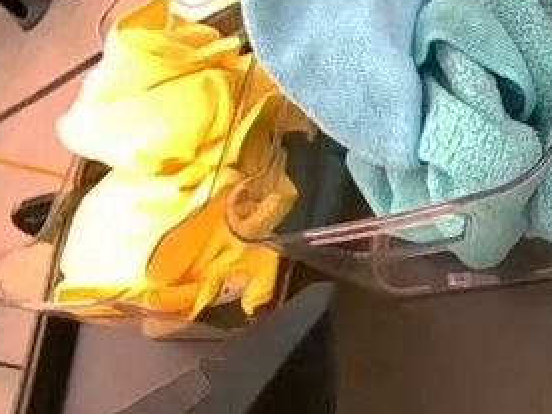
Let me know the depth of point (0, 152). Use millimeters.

3515

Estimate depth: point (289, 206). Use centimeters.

42.2

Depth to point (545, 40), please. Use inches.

10.3

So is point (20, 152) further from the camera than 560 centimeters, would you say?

No

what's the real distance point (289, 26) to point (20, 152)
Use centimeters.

331.5

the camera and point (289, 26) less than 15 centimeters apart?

No

